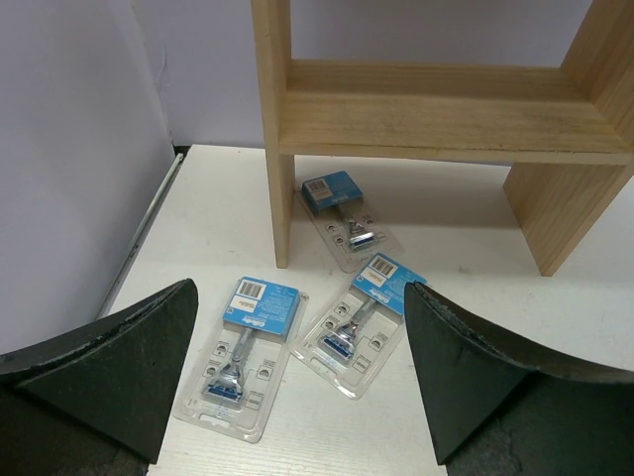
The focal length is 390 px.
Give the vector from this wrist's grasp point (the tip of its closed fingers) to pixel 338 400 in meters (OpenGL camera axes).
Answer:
(0.032, -0.162, -0.293)

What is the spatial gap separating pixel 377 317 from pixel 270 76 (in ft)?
1.04

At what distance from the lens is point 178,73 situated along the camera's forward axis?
2.160 feet

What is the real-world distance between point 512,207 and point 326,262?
13.30 inches

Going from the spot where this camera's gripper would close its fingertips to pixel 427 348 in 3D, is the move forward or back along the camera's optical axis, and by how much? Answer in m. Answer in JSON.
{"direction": "back", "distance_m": 0.030}

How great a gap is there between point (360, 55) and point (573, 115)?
0.31 m

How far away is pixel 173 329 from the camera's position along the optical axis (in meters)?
0.12

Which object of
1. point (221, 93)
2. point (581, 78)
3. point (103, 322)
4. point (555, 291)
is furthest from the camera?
point (221, 93)

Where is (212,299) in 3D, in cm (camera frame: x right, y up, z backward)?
(-13.9, -7.8, -52.9)

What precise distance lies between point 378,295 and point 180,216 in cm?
34.3

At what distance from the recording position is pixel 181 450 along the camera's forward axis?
0.41 metres

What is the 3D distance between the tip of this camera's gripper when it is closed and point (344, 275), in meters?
0.41

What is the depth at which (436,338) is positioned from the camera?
112 millimetres

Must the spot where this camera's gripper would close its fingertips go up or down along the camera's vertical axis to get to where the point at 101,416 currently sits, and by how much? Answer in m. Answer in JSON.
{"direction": "down", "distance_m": 0.020}

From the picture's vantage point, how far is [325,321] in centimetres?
50.5

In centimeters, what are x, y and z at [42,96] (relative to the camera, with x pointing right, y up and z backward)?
(-30.2, 16.1, -42.6)

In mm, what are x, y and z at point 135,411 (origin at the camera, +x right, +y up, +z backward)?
(-46, -43, -98)

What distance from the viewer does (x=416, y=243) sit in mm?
599

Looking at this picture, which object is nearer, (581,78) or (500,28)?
(581,78)

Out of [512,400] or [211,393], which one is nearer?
[512,400]

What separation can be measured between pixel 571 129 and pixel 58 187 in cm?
59.7

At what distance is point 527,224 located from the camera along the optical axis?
0.60 meters

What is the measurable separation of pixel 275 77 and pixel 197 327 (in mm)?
316

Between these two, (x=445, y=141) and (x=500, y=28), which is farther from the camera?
(x=500, y=28)

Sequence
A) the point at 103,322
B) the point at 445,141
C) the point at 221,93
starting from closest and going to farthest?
the point at 103,322 < the point at 445,141 < the point at 221,93

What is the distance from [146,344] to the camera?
0.341 ft

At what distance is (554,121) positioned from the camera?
17.28 inches
